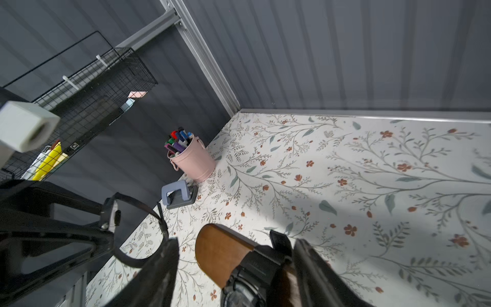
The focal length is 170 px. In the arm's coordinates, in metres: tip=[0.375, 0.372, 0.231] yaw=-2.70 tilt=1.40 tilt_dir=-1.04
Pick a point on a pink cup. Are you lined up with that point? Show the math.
Pink cup: pixel (195, 161)
Where the gripper would land if lowered straight down: (273, 281)
Offset right in the image ≈ -0.214 m
Offset up in the image ≈ 0.325 m
Image right, in the arm's axes = (cos(yaw), sin(yaw)) = (cos(-2.70), sin(-2.70)) = (-0.904, -0.427)
Image up, in the arm's axes = (-sin(yaw), cos(yaw)) = (0.427, -0.904)
Move = offset right · image right + offset up · image up = -0.214 · (-0.904, -0.427) + 0.325 · (0.427, -0.904) = (0.332, -0.202) m
Goal = tip + move = (0.375, 0.372) + (0.332, -0.202) = (0.707, 0.170) m
Distance to move = √(0.332² + (-0.202)²) = 0.389 m
Lined up (within 0.02 m)? 0.389 ≥ 0.02, so no
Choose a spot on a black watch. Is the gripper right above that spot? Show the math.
Black watch: pixel (248, 290)
Where the gripper would land if lowered straight down: (273, 281)
Offset right in the image ≈ -0.019 m
Offset up in the image ≈ -0.003 m
Image right, in the arm's axes = (cos(yaw), sin(yaw)) = (cos(-2.70), sin(-2.70)) = (-0.904, -0.427)
Image up, in the arm's axes = (-sin(yaw), cos(yaw)) = (0.427, -0.904)
Move = offset right · image right + offset up · image up = -0.019 · (-0.904, -0.427) + (-0.003) · (0.427, -0.904) = (0.016, 0.011) m
Goal = tip + move = (0.375, 0.372) + (0.016, 0.011) = (0.391, 0.383) m
Distance to move = √(0.016² + 0.011²) = 0.019 m
Lined up (within 0.02 m)? 0.019 < 0.02, so yes
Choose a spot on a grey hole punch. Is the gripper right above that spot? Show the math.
Grey hole punch: pixel (183, 195)
Where the gripper would land if lowered straight down: (273, 281)
Offset right in the image ≈ -0.270 m
Offset up in the image ≈ 0.262 m
Image right, in the arm's axes = (cos(yaw), sin(yaw)) = (cos(-2.70), sin(-2.70)) = (-0.904, -0.427)
Image up, in the arm's axes = (-sin(yaw), cos(yaw)) = (0.427, -0.904)
Move = offset right · image right + offset up · image up = -0.270 · (-0.904, -0.427) + 0.262 · (0.427, -0.904) = (0.356, -0.122) m
Goal = tip + move = (0.375, 0.372) + (0.356, -0.122) = (0.731, 0.250) m
Distance to move = √(0.356² + (-0.122)²) = 0.376 m
Lined up (within 0.02 m)? 0.376 ≥ 0.02, so no
